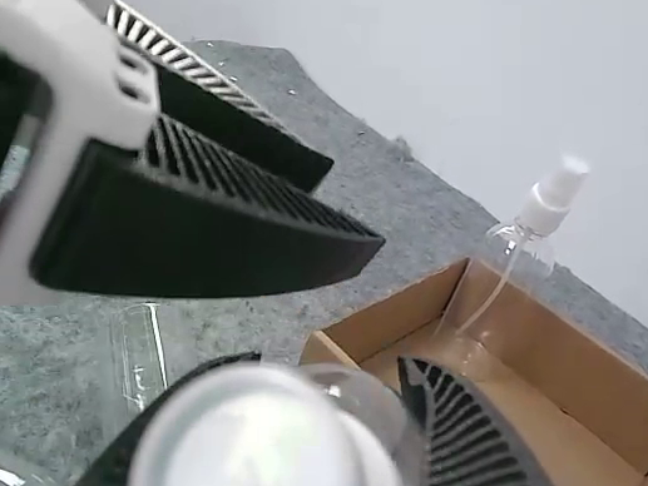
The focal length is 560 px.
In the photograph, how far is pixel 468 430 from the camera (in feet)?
0.31

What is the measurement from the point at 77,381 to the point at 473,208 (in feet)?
1.32

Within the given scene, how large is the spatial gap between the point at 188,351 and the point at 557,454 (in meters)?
0.22

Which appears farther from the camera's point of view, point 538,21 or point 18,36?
point 538,21

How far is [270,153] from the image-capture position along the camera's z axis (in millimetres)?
139

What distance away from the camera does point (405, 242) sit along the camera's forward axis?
1.542 feet

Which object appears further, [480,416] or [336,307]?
[336,307]

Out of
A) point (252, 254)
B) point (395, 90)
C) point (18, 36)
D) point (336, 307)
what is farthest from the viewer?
point (395, 90)

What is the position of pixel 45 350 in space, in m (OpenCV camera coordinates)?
(-0.136, 0.052, 0.284)

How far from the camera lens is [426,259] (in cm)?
46.0

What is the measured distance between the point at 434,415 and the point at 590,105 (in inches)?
17.54

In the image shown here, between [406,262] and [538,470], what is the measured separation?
1.191 ft

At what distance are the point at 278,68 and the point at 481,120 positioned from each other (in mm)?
293

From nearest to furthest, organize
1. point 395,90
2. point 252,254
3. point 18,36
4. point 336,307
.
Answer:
point 18,36 → point 252,254 → point 336,307 → point 395,90

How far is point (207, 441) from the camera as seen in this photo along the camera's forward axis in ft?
0.28

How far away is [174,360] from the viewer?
0.975ft

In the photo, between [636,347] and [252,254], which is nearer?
[252,254]

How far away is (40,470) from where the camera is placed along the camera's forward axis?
0.766 feet

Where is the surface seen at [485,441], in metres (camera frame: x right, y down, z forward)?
(0.027, 0.033, 0.091)

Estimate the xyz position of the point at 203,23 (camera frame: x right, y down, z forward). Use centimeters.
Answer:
(-18.4, -33.8, 88.5)

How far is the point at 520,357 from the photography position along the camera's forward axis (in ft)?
1.18

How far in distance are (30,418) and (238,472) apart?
0.690 ft

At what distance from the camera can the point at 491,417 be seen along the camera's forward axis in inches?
3.78
